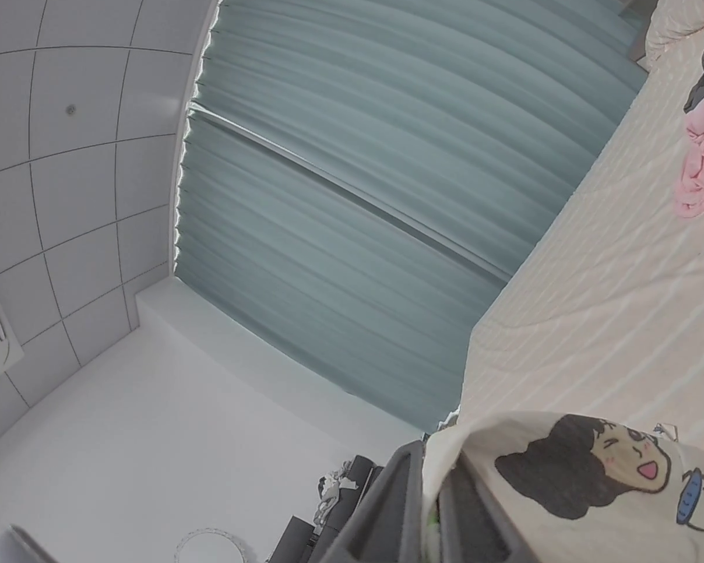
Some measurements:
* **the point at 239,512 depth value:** 1.8 metres
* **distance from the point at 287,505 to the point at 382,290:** 1.8 metres
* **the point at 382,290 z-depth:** 2.0 metres
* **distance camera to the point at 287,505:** 2.0 metres
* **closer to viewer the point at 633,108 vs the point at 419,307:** the point at 633,108
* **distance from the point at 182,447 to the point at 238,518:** 0.7 metres
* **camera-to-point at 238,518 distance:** 1.8 metres
